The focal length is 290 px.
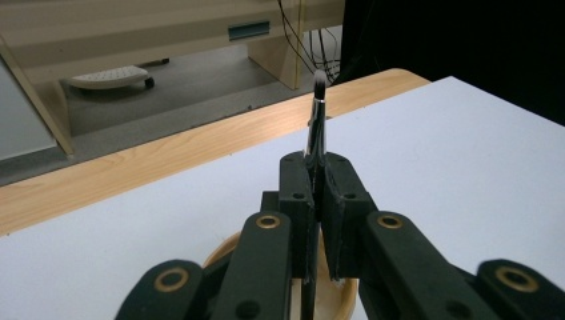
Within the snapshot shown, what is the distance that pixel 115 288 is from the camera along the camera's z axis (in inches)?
8.16

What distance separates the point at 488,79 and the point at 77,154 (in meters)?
1.686

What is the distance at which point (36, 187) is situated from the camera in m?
0.303

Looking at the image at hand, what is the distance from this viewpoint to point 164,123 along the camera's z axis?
1437mm

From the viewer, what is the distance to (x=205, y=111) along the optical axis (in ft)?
5.004

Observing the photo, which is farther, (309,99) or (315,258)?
(309,99)

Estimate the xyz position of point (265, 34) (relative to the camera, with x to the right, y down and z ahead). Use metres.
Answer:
(-0.085, -0.620, 1.419)

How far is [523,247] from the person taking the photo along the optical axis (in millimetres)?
239

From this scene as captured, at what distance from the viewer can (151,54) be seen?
3.972 feet

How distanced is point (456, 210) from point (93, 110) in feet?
5.683

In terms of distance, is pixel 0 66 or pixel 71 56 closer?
pixel 0 66

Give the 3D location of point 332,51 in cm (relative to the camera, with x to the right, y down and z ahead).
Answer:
(31.4, -69.2, 183.7)

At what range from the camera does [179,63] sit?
6.415 ft

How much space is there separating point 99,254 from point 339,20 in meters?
1.648

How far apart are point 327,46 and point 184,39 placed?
918 mm

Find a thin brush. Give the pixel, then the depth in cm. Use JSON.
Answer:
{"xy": [317, 116], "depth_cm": 9.3}

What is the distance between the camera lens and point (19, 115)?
104.0 centimetres

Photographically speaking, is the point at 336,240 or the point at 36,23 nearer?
the point at 336,240
